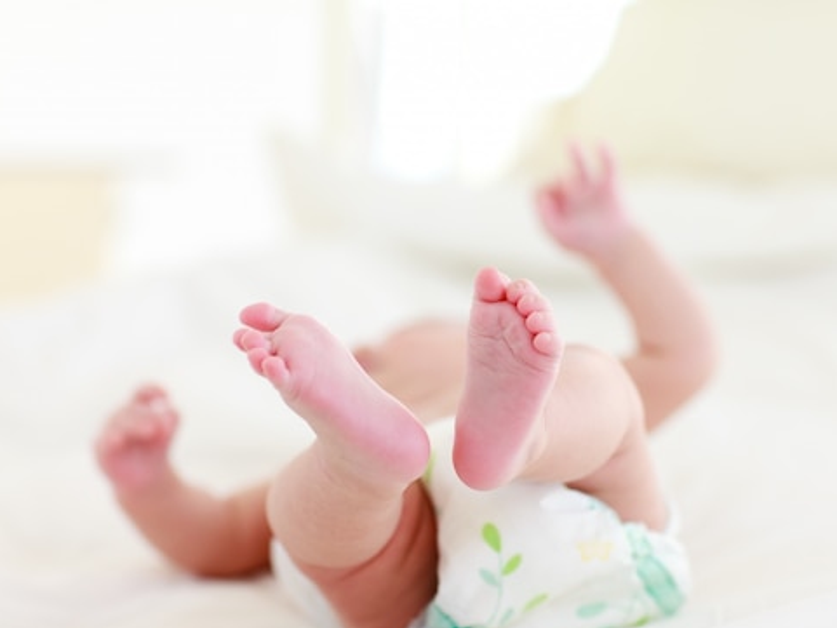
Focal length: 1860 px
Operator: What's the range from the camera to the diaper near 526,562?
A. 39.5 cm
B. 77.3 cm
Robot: B
